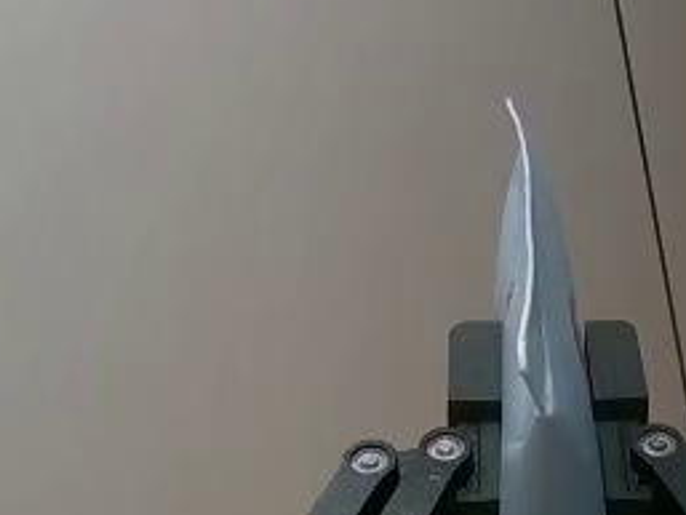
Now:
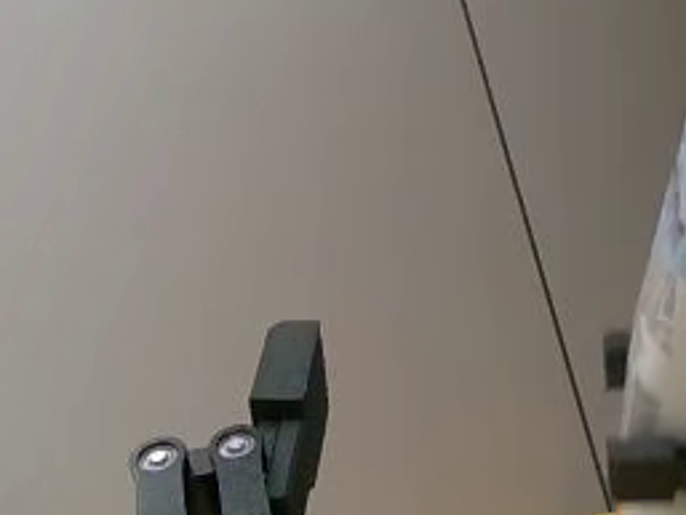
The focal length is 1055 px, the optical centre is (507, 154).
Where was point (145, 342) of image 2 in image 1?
[313, 327]
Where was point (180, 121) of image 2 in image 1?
[361, 114]
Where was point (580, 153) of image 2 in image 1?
out of view
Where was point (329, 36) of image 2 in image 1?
[498, 43]
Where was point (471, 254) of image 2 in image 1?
[606, 272]
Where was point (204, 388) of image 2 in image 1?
[361, 377]
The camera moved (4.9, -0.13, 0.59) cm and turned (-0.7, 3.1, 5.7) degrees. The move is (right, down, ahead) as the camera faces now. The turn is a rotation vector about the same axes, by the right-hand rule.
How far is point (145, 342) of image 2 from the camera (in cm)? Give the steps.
In image 1: (313, 327)
Lens distortion: small
With the camera's turn undone = (313, 327) rotated by (0.7, -3.1, -5.7) degrees = (272, 337)
Parallax in x = 272 - 145 = 127 px
Pixels from centre = 272 - 507 = -235 px
Depth = (focal length · move right - pixels from centre · move ahead) / parallax = (1055 · 4.9 - (-235) · 0.59) / 127 = (5169.5 - (-138.65)) / 127 = 5308.15 / 127 = 41.8 cm
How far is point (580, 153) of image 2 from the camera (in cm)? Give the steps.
In image 1: out of view, so can't triangulate
Estimated depth ≈ 67.1 cm
